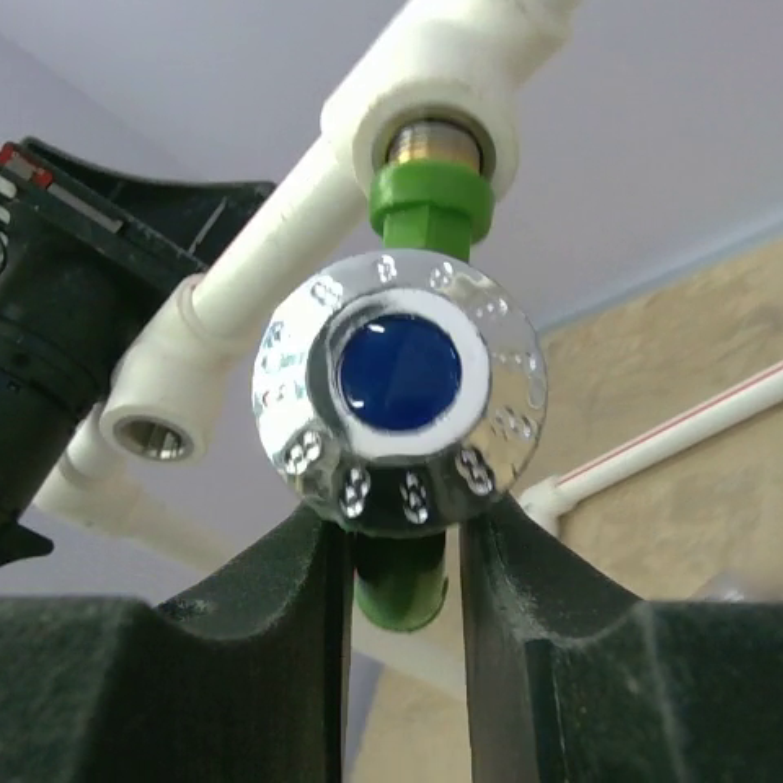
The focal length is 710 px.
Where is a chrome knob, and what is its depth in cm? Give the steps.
Position in the image: (400, 389)
Opposite edges: (253, 393), (545, 393)
Size in pixels = 545 - 253 = 292 px
True size ≈ 4.0 cm
Depth = focal length * true size / size in pixels = 710 * 4.0 / 292 = 9.7 cm
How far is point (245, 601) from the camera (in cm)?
7.7
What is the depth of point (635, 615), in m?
0.041
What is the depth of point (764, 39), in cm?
49.0
